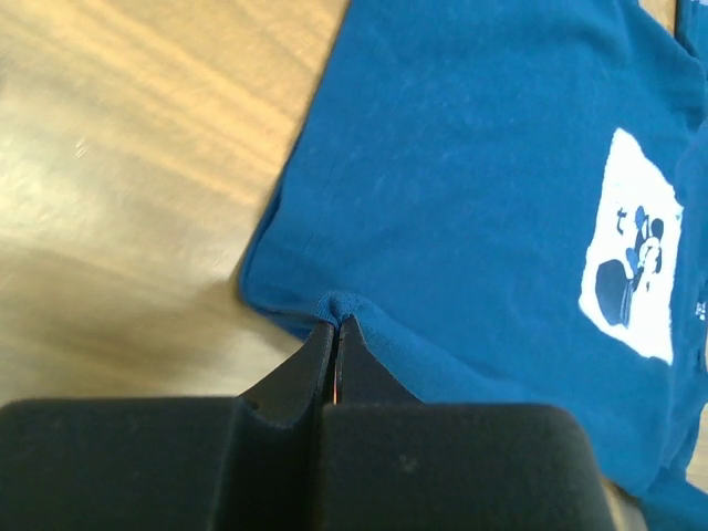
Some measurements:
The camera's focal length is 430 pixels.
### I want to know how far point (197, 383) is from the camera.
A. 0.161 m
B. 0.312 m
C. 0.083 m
A

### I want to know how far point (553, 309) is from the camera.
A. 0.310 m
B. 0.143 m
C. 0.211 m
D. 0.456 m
A

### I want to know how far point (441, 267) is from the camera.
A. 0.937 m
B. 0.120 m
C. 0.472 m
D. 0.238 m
D

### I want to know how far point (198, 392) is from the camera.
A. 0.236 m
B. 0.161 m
B

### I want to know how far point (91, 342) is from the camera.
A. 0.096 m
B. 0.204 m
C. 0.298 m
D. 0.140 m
D

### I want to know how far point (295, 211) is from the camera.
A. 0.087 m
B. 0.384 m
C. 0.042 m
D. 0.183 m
D

